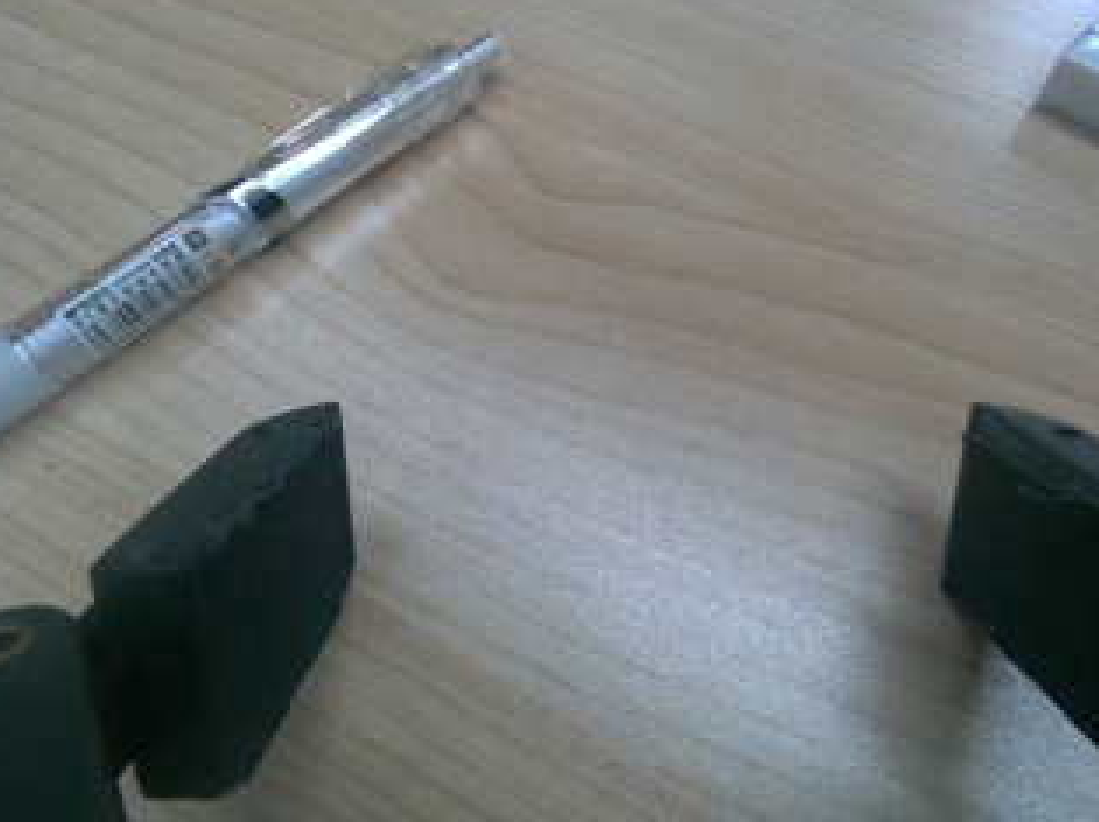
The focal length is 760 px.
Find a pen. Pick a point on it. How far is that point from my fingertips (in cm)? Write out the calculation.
Where the fingertips would meet: at (643, 445), depth ≈ 11.2 cm
Pen: at (29, 358), depth ≈ 10.8 cm
Forward = object depth − fingertip depth = 10.8 − 11.2 = -0.4 cm
Right of the fingertips ≈ -8.8 cm
Down from the fingertips ≈ -1.3 cm
Total distance = √(forward² + right² + down²) = √((-0.4)² + (-8.8)² + (-1.3)²) = 8.9 cm
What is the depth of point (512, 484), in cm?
10.8
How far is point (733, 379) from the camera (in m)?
0.12
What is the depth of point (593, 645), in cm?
9.8
